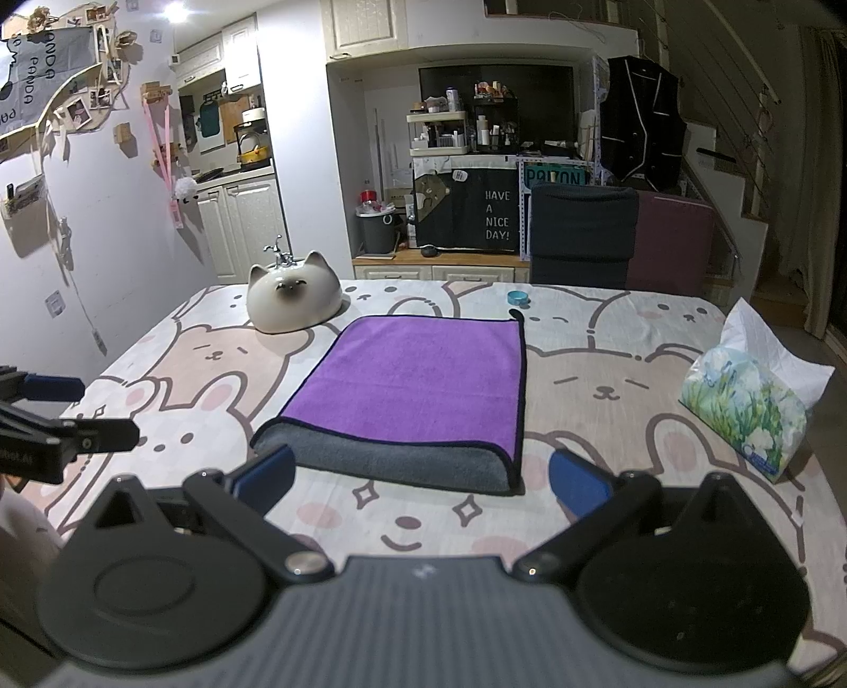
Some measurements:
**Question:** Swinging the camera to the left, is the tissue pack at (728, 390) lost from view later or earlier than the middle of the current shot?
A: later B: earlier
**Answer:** B

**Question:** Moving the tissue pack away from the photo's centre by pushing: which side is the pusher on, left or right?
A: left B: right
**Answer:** A

